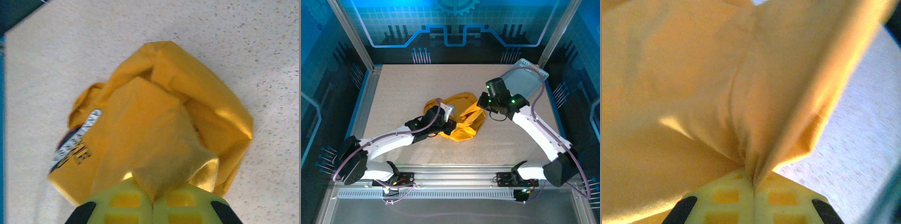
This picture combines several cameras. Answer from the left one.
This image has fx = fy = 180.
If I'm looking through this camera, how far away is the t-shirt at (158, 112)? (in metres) Close to 0.22 m.
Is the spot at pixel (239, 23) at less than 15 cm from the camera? Nope
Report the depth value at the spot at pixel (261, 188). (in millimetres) 248 mm or so.
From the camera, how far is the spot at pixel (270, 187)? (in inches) 10 in, roughly.
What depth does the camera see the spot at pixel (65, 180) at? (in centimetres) Roughly 28 cm from the viewpoint.
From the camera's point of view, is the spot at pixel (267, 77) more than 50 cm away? Nope
